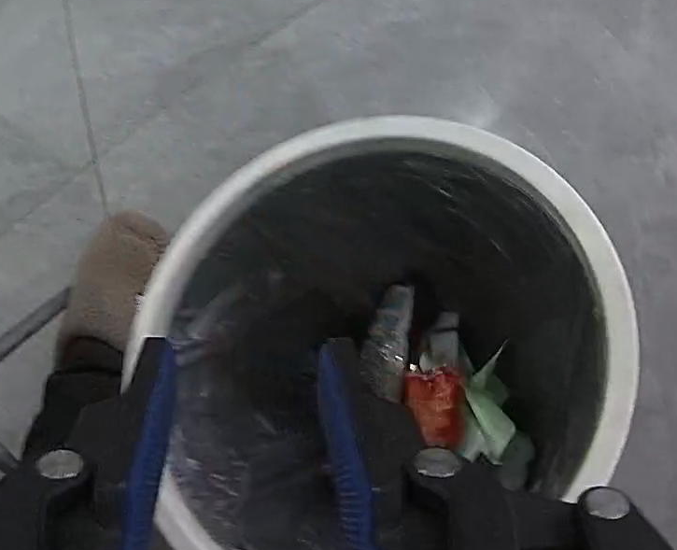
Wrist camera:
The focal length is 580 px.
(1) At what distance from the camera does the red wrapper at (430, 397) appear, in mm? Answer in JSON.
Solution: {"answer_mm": 387}
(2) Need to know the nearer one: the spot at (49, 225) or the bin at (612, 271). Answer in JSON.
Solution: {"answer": "bin at (612, 271)"}
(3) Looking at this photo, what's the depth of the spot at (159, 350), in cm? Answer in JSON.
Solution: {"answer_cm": 11.6}
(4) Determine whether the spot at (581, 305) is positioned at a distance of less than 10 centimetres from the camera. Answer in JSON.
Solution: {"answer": false}
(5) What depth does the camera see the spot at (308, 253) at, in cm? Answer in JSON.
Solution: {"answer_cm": 38.0}
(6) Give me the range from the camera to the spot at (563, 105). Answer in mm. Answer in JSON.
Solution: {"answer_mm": 562}
